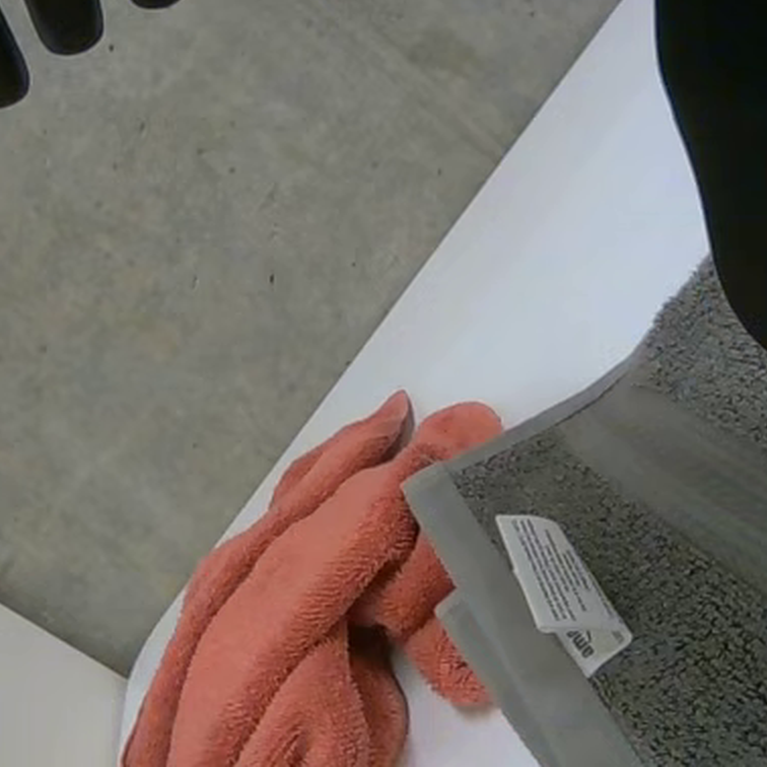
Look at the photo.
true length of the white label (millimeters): 55
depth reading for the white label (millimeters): 243
